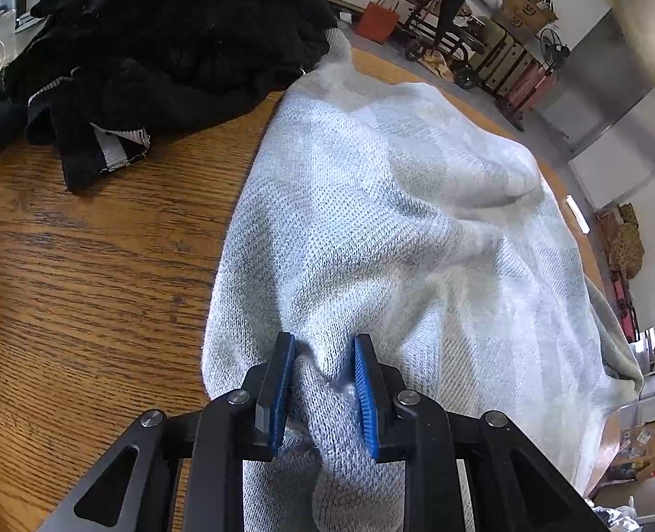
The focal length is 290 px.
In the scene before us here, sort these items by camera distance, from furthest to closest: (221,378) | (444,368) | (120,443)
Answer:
1. (444,368)
2. (221,378)
3. (120,443)

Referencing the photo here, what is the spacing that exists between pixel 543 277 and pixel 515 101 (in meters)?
3.068

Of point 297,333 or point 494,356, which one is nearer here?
point 297,333

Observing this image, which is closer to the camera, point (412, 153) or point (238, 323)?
point (238, 323)

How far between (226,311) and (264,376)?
44 mm

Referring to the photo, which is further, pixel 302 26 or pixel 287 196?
pixel 302 26

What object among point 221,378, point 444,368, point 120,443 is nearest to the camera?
point 120,443

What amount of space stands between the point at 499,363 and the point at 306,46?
1.100 feet

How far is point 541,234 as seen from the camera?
275 mm

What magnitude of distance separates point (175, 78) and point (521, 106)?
3242 mm

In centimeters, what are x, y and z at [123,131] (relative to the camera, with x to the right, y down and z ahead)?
(-13.4, -8.9, 13.8)

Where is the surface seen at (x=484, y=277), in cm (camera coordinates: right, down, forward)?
(13.1, 1.0, 21.4)

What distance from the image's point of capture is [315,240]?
0.461ft

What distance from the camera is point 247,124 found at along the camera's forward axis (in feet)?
0.677

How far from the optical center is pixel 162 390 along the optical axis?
0.115m

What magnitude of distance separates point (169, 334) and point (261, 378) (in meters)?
0.069

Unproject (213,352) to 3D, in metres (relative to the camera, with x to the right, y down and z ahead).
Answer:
(-0.052, 0.039, 0.120)

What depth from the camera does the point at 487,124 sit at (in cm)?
45.2

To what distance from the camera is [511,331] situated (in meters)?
0.202

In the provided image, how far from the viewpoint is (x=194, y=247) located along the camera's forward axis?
0.152 m

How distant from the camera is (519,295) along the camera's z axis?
8.60 inches

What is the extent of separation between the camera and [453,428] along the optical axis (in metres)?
0.070

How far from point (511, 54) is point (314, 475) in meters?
3.257
